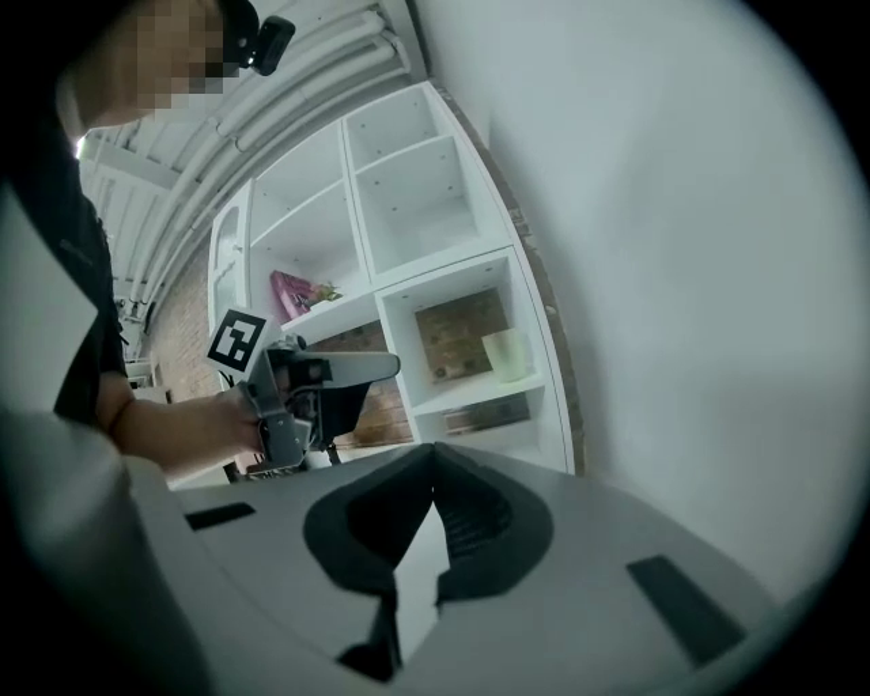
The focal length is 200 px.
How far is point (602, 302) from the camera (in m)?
0.345
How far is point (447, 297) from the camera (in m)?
0.534
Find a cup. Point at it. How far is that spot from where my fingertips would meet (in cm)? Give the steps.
Where the fingertips would meet: pixel (422, 439), depth ≈ 10.7 cm
Cup: pixel (506, 355), depth ≈ 37.0 cm
Ahead = object depth - fingertip depth = 37.0 - 10.7 = 26.3 cm
Right of the fingertips ≈ 14.0 cm
Down from the fingertips ≈ -3.1 cm
Total distance = sqrt(ahead^2 + right^2 + down^2) = sqrt(26.3^2 + 14.0^2 + (-3.1)^2) = 30.0 cm
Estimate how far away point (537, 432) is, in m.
0.486
